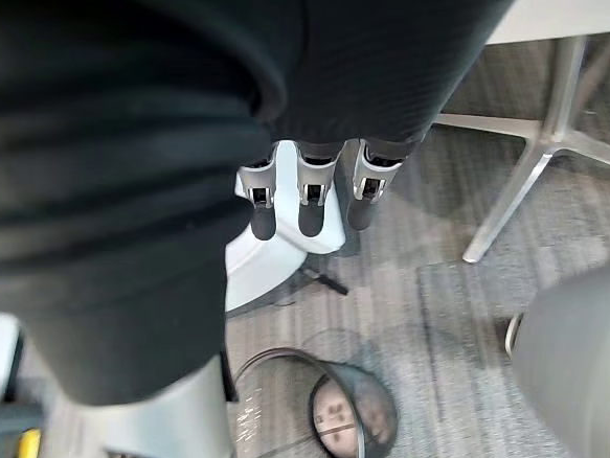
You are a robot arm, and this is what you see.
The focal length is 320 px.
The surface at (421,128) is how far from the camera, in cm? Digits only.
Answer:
8.5
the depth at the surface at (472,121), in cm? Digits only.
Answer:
62.9
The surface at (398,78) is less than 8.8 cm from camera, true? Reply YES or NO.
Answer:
YES
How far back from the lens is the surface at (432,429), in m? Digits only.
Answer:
0.527
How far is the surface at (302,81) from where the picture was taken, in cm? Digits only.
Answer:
6.2
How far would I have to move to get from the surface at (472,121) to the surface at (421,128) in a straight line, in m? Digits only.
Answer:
0.641
